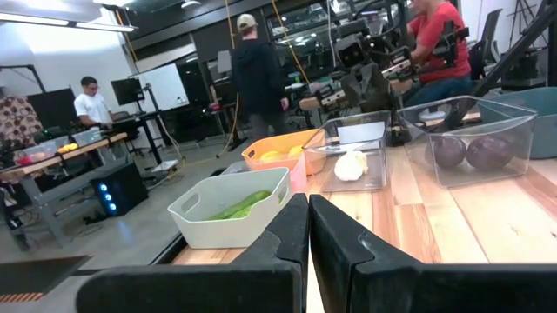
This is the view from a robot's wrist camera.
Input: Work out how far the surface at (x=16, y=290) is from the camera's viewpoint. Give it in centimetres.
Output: 223 cm
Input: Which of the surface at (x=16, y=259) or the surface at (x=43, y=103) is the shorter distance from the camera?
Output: the surface at (x=16, y=259)
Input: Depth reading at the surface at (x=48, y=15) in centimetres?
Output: 357 cm
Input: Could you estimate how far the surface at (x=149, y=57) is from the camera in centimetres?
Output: 469 cm
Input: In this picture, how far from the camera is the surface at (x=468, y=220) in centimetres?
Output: 38 cm
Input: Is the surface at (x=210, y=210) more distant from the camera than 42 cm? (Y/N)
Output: Y
